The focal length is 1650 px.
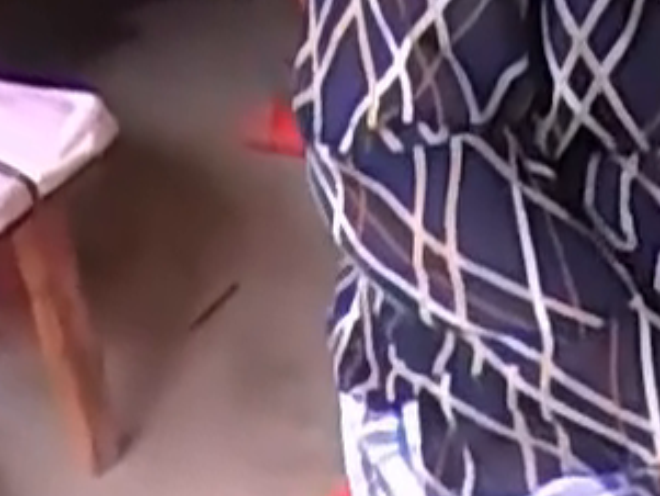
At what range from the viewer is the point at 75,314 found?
5.207ft

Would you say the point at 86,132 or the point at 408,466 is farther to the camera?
the point at 86,132

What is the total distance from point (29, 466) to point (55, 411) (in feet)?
0.326

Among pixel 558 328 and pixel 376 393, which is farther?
pixel 376 393

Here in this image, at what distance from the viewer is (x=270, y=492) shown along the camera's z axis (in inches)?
61.84

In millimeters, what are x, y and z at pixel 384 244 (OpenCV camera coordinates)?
(25, -2, 785)

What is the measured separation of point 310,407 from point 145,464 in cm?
21.3

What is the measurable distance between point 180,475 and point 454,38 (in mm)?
932

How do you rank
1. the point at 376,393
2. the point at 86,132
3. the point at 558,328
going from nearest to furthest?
the point at 558,328 < the point at 376,393 < the point at 86,132

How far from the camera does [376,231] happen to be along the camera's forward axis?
2.567ft

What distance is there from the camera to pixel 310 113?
2.631 ft

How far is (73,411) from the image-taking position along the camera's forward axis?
1.626 meters

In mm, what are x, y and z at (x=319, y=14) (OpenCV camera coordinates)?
(-5, -113, 806)

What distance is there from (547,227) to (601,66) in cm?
7.7

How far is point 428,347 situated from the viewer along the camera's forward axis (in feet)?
2.575

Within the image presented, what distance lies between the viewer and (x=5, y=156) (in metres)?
1.467

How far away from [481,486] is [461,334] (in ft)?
0.234

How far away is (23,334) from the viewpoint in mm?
1613

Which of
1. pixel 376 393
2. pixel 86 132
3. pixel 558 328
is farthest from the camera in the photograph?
pixel 86 132

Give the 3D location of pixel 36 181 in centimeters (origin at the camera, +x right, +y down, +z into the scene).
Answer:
(-25.7, -5.9, 143.3)

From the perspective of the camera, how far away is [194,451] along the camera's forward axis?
160.3cm

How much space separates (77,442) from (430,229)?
0.919 meters

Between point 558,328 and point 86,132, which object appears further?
point 86,132
